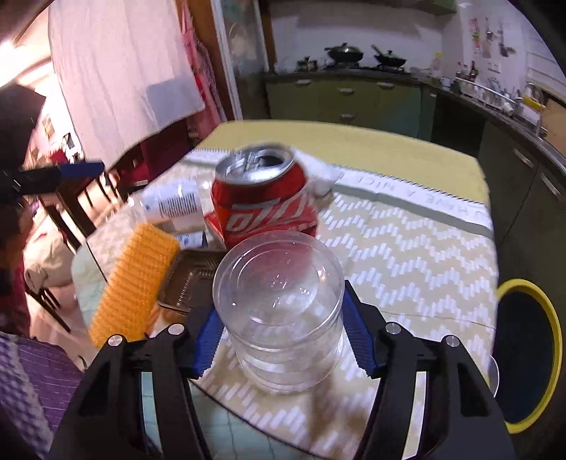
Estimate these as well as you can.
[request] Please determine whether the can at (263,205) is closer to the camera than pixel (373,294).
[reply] yes
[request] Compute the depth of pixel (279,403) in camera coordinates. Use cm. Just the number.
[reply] 12.0
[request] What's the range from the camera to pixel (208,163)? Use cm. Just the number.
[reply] 41.5
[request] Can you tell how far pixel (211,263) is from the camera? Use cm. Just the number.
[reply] 19.8
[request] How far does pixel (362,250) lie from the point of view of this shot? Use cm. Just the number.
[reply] 20.6
